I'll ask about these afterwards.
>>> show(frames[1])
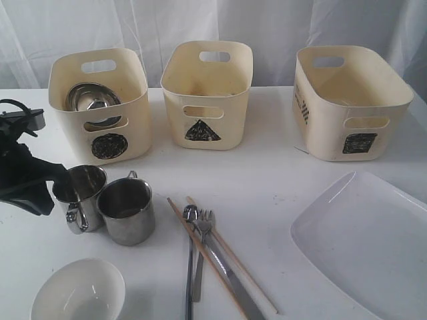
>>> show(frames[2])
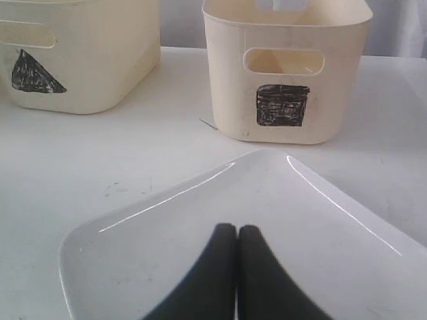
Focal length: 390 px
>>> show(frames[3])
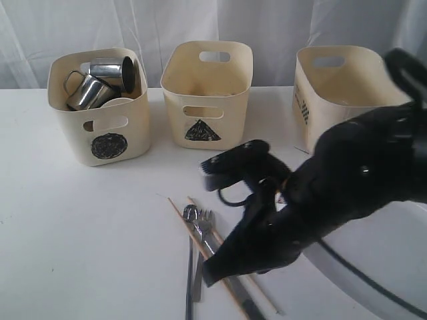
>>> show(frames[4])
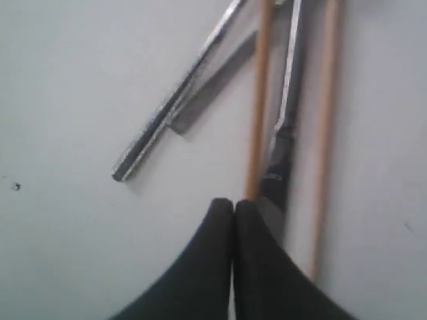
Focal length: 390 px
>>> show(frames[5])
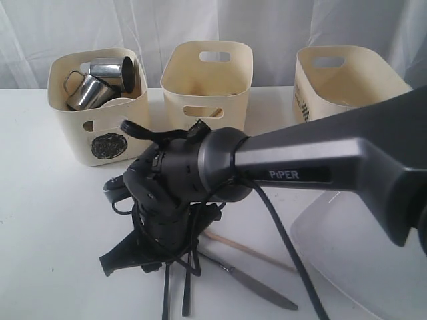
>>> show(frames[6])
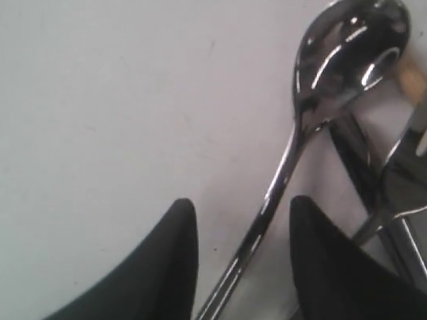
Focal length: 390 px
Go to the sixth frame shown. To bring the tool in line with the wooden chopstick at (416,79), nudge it right.
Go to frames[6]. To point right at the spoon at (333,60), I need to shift 3.3 centimetres right and 5.3 centimetres up.
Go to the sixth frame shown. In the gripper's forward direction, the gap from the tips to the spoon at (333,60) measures 3.1 centimetres.
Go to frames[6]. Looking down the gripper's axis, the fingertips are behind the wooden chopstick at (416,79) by 3.3 centimetres.
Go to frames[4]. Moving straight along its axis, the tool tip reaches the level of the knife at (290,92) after 11.5 centimetres.
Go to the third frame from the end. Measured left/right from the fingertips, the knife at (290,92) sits 3.2 centimetres right.
